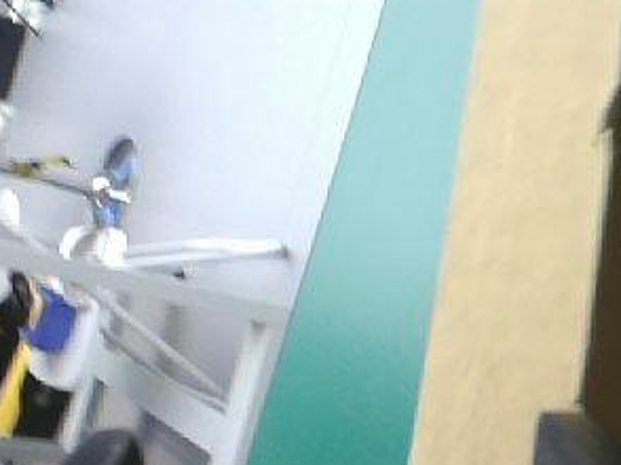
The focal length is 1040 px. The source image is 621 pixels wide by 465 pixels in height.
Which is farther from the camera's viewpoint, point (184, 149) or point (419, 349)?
point (184, 149)

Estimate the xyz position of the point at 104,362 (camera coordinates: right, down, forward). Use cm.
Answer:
(-57.6, 36.4, 293.7)

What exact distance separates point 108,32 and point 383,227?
3.924m

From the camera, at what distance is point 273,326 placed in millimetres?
2142

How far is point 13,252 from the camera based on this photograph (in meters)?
1.912

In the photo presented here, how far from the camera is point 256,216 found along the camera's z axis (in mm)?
2759

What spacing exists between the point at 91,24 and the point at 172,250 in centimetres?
222.0

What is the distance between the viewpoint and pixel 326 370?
0.669 m

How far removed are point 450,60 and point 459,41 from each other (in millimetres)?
13

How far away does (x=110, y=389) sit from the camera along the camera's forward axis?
3.181 m

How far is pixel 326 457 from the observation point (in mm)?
643

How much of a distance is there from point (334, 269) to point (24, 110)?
4.855m

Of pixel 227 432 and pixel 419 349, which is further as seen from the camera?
pixel 227 432

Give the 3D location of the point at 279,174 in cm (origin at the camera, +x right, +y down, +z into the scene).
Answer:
(-8.0, -15.2, 272.2)

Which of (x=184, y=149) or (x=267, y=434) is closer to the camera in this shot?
(x=267, y=434)

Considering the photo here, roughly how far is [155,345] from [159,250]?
0.279 m

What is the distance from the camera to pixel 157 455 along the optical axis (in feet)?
9.230

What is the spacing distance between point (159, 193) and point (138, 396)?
0.872 meters

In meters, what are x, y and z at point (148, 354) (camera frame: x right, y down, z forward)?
(-0.438, 0.330, 2.843)

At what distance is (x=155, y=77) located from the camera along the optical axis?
374.7 cm

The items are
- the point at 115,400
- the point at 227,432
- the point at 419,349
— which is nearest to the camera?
the point at 419,349

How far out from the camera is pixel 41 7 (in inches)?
218.19

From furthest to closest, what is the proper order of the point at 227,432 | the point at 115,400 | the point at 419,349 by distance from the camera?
the point at 115,400, the point at 227,432, the point at 419,349
